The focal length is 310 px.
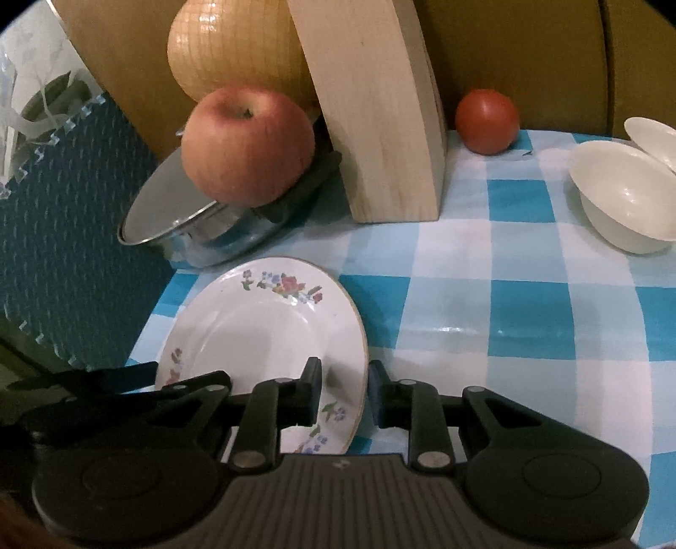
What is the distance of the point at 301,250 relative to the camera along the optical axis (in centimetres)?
27.3

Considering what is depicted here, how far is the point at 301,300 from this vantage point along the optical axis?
18.7 cm

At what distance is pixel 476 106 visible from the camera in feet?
0.772

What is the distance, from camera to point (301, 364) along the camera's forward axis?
170 millimetres

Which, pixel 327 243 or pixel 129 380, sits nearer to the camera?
pixel 129 380

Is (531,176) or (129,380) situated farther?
(531,176)

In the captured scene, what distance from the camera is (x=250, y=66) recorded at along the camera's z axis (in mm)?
187

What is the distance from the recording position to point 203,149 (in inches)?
5.83

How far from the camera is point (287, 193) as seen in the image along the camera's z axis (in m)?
0.197

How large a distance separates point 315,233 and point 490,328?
17.2 centimetres

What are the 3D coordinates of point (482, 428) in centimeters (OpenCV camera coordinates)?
(3.5, 3.3, 6.7)

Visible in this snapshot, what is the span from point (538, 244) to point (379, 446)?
172 mm

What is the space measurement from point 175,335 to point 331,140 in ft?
0.604

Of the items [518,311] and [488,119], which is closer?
[518,311]

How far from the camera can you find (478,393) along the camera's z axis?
85 millimetres

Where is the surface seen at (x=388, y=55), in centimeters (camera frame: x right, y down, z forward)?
(3.1, -15.3, 15.9)

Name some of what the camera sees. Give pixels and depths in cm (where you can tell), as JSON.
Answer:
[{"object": "bowls", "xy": [621, 199]}, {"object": "checked table", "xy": [507, 304], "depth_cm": 17.8}]

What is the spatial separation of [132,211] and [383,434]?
14.23 inches
